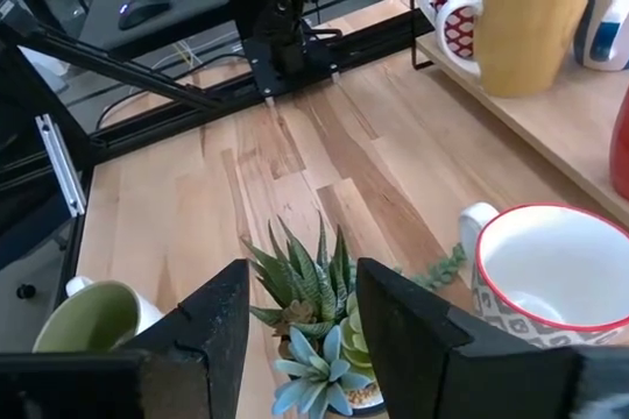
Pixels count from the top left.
Prompt: how much do we translate the arm in the plane at right angles to the fingers to target the plant located at (325, 378)
In millimeters, please.
Response: Right 23 millimetres; down 121 millimetres

Prompt: Give me the side offset to the white mug located at (556, 256), measured from the fingertips. In millimeters, please.
Response: Right 180 millimetres

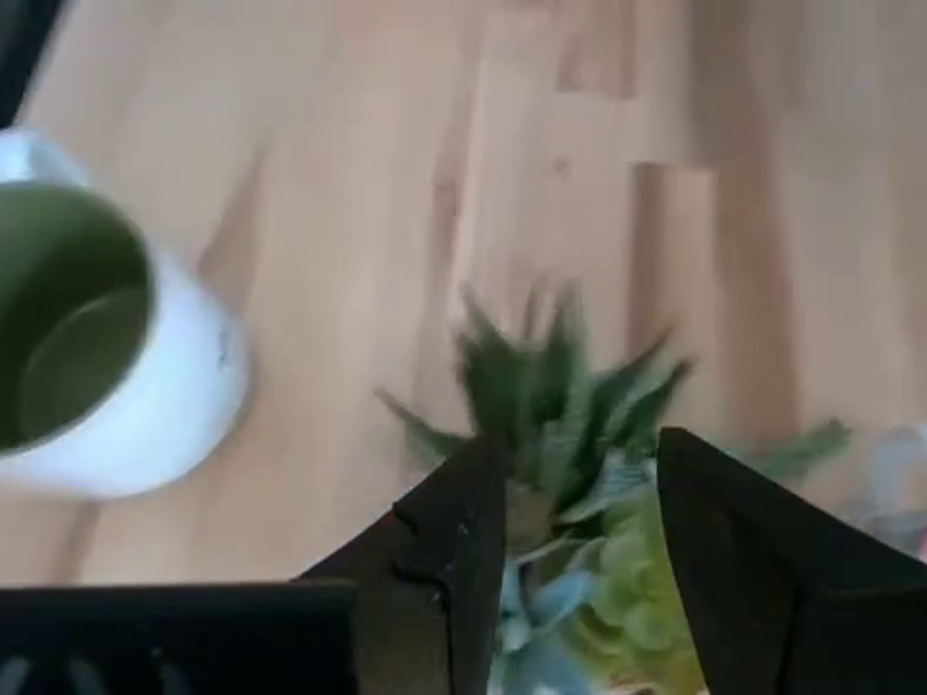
Prompt: Give me the side offset to the white mug located at (74, 348), measured from the fingertips. In millimeters, please.
Response: Left 209 millimetres

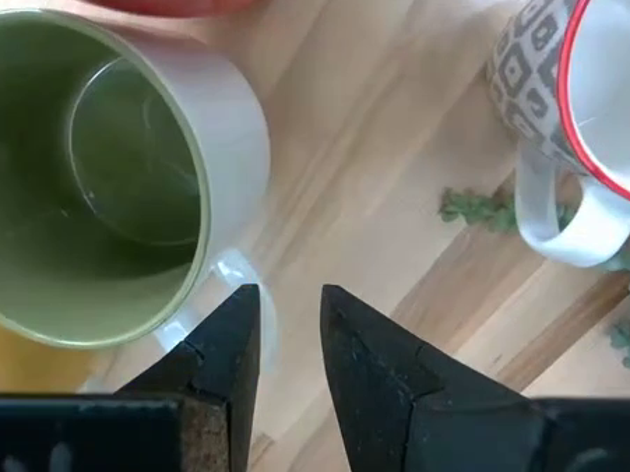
Prompt: Give me the side offset to the white mug located at (594, 62), measured from the fingertips. In millimeters, please.
Response: Right 143 millimetres

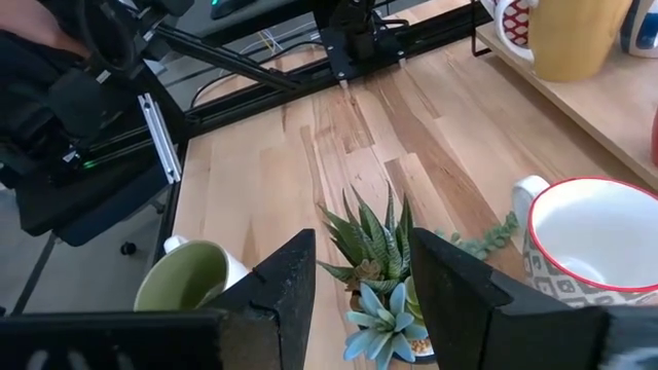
Prompt: Give me the side offset to the plant located at (392, 329), measured from the fingertips. In millimeters, please.
Response: Right 29 millimetres

